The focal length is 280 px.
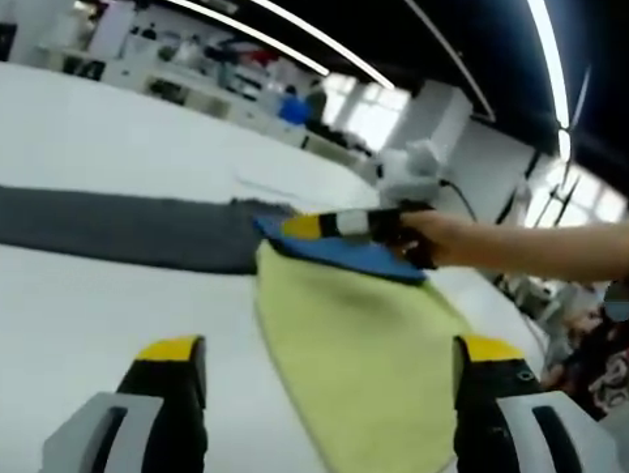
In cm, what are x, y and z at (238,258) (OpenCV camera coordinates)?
(-7.9, 2.3, 28.0)

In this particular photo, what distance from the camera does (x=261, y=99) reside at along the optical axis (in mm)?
2762

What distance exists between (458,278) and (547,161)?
4.681 m

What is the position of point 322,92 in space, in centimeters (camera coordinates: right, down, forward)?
(13.2, -256.4, 447.3)

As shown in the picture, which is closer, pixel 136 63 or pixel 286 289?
pixel 286 289

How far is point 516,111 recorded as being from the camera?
325.0 cm

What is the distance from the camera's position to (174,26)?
4.070 m

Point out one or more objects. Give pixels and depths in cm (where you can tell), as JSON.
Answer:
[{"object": "dark grey template", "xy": [107, 225], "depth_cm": 20.8}, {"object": "white table", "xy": [28, 309]}, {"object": "garment", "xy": [355, 358], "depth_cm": 22.9}]

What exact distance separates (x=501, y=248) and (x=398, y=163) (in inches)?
6.18

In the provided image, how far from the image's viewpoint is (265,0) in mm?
3390

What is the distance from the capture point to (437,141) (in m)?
3.955

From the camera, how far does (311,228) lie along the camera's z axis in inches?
10.17

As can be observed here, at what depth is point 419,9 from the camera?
213.1cm

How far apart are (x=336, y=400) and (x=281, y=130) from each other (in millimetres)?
2468

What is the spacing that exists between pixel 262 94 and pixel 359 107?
137.55 inches

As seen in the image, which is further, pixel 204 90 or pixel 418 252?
pixel 204 90

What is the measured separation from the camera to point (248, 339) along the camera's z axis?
0.198 metres
